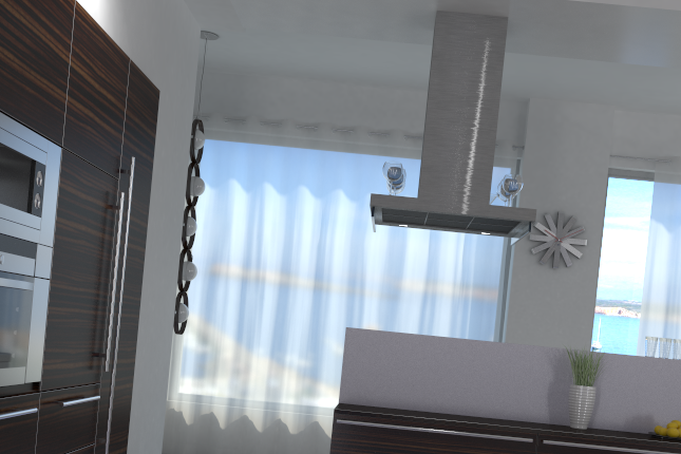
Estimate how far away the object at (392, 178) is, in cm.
567.9
